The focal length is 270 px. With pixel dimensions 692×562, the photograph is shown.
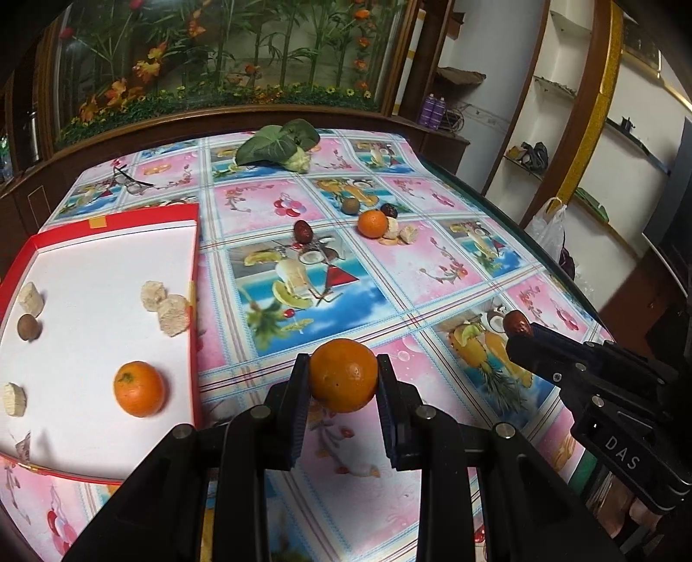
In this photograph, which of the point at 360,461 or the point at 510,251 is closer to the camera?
the point at 360,461

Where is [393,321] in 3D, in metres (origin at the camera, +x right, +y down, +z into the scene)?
(0.041, 0.023, 0.212)

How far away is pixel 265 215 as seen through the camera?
0.283 m

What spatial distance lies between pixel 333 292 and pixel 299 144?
30.1 centimetres

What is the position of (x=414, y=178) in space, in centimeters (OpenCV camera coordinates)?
(13.8, -22.0, 46.7)

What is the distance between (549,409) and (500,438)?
7.23 inches

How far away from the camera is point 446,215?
37.7 cm

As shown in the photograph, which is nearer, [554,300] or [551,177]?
[554,300]

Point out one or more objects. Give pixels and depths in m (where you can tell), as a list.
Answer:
- round orange mandarin (372, 224): 0.270 m
- shallow red-rimmed white tray (196, 277)

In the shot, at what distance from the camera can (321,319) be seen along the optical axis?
0.657ft

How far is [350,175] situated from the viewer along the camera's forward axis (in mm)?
409

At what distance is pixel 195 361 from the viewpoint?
147mm

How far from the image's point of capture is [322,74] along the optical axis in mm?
962

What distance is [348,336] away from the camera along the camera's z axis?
0.194m

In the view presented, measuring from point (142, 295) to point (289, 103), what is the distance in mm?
1188

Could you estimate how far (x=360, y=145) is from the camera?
0.490 metres

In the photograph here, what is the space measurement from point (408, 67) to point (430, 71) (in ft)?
0.460

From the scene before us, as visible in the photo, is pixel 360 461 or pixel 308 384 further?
pixel 360 461
